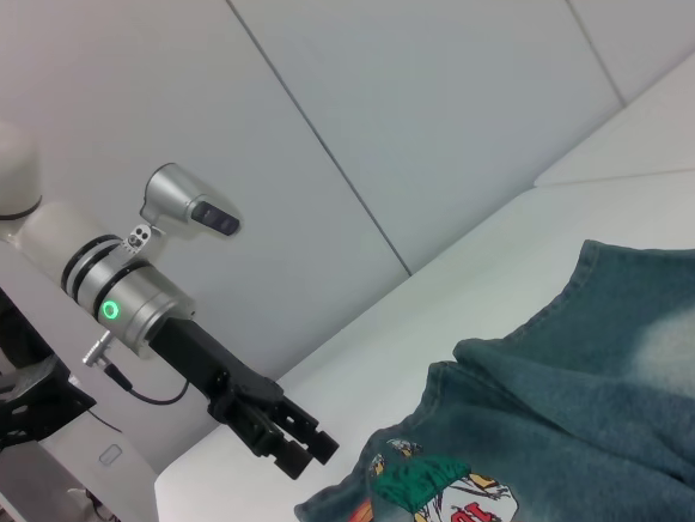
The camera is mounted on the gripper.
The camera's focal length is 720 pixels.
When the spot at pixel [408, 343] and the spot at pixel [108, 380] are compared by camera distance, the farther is the spot at pixel [108, 380].
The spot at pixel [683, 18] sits 1.03 meters from the camera.
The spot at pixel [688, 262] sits 0.49 meters from the camera.
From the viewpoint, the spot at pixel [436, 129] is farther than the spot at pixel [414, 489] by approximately 0.48 meters.
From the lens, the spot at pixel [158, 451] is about 0.86 meters away.
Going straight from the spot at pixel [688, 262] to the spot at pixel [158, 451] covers 0.63 meters.
